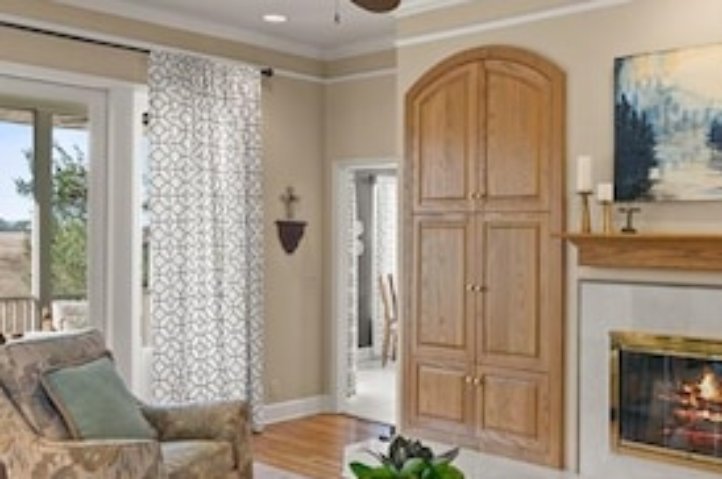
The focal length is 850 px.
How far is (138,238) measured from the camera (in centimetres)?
570

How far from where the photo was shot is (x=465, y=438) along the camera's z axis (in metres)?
4.93

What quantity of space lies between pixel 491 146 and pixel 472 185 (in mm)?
255

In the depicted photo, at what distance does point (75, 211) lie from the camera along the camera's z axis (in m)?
5.44

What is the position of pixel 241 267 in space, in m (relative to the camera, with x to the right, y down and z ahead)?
(-0.84, 0.20, 6.15)

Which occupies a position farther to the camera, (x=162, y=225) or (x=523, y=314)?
(x=162, y=225)

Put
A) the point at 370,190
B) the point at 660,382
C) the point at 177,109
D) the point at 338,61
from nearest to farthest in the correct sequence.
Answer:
1. the point at 660,382
2. the point at 177,109
3. the point at 338,61
4. the point at 370,190

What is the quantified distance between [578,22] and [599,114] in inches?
20.4

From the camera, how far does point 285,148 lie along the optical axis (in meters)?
6.60

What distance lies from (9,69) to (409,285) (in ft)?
8.64

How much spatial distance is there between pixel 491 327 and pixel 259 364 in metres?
2.08

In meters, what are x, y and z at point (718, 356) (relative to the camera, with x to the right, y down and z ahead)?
(1.68, 0.55, 3.88)

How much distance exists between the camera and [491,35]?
4.88 metres

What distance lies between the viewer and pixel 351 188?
690cm

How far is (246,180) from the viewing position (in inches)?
243

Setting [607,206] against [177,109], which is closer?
[607,206]

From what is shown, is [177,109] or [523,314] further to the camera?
[177,109]

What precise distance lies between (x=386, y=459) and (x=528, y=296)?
2.22 meters

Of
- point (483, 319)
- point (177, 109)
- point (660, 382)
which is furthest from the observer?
point (177, 109)

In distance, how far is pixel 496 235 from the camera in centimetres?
481

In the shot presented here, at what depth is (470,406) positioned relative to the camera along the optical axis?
4.91 meters

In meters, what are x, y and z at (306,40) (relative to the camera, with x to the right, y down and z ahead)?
(-0.39, -1.49, 6.52)

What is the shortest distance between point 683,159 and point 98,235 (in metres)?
3.56
